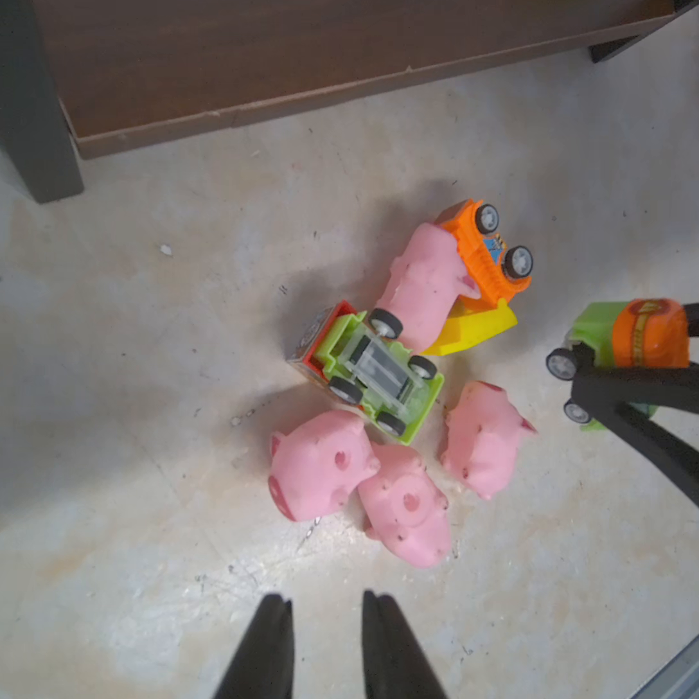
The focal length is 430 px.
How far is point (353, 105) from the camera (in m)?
0.181
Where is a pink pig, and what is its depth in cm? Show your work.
Location: (405, 504)
Edges: (365, 508), (448, 501)
Size in pixels = sqrt((448 - 365)^2 + (508 - 501)^2) = 83 px
True size ≈ 3.2 cm
Depth = focal length * true size / size in pixels = 430 * 3.2 / 83 = 16.6 cm
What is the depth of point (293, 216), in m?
0.171
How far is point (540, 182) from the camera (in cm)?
22.5
